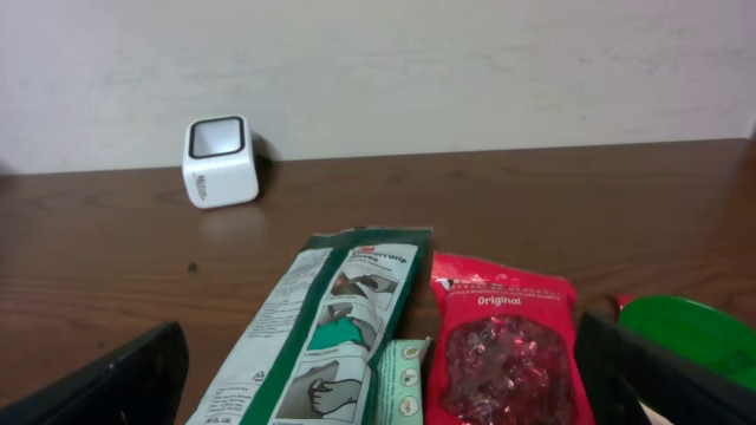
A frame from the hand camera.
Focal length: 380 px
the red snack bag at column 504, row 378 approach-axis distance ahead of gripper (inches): 3.9
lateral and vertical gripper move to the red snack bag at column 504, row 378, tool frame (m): 0.080 to the right, 0.121 down
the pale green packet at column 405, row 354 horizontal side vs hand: right
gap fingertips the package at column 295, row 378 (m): 0.169
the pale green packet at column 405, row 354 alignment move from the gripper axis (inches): 0.8 to the right, 4.8 down
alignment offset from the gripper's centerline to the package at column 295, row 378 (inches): 2.0 to the left, 4.9 down
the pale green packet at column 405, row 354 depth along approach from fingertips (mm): 120
